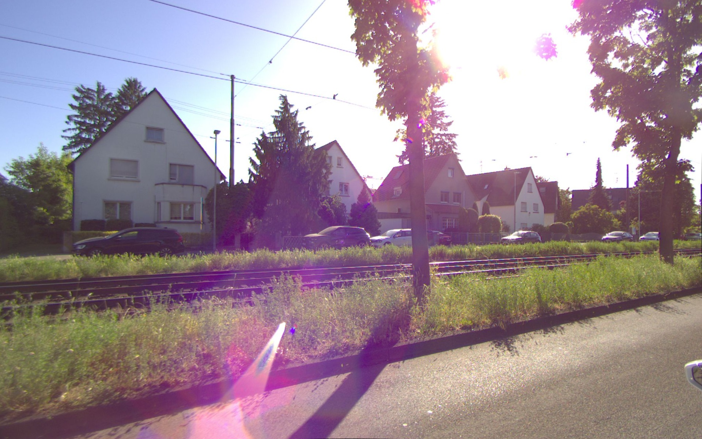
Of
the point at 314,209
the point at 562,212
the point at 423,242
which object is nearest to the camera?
the point at 423,242

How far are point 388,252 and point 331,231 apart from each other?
7.12 metres

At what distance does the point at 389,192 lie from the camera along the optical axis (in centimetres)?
4441

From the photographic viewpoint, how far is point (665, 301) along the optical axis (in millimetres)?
7234

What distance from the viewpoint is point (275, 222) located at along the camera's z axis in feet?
88.1

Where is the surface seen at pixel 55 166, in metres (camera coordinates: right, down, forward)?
(-31.18, -5.57, 37.62)

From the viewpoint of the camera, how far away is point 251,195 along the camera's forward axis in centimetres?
2419

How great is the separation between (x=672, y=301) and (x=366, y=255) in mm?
9482

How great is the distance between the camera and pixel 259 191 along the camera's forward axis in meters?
26.1

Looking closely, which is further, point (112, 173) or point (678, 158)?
point (112, 173)

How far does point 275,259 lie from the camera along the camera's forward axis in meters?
13.2

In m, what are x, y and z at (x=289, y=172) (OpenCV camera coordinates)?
(-4.84, -3.59, 26.88)

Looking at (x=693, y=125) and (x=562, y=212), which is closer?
(x=693, y=125)

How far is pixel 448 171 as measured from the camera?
41.7 m

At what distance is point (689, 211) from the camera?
60.1 metres

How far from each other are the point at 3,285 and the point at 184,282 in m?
4.00

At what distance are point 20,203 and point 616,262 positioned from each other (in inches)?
1168

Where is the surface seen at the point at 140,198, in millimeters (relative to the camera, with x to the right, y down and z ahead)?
(-15262, -1643, 25773)

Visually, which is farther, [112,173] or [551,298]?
[112,173]

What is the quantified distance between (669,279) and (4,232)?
90.9 feet

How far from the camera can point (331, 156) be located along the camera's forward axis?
3379cm

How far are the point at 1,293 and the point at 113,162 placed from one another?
2083cm

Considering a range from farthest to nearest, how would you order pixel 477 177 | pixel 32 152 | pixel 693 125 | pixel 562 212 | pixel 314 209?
pixel 562 212 > pixel 477 177 > pixel 32 152 > pixel 314 209 > pixel 693 125
